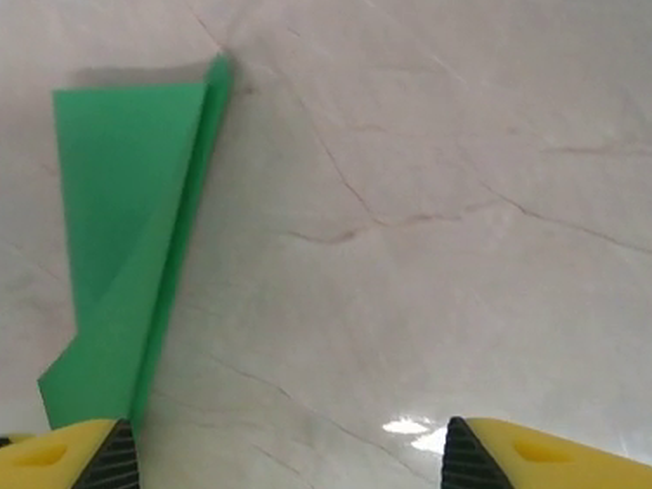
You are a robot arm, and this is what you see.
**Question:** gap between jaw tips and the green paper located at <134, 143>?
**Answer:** approx. 16.2 centimeters

